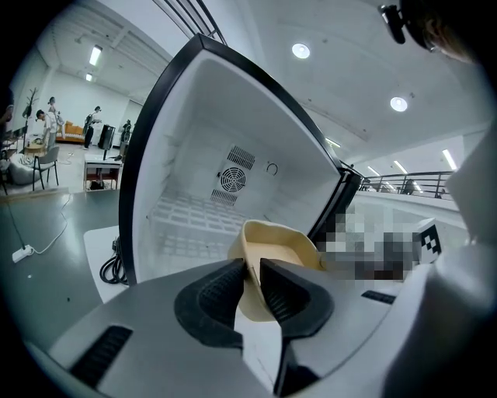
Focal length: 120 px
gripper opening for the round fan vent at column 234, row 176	7.6 cm
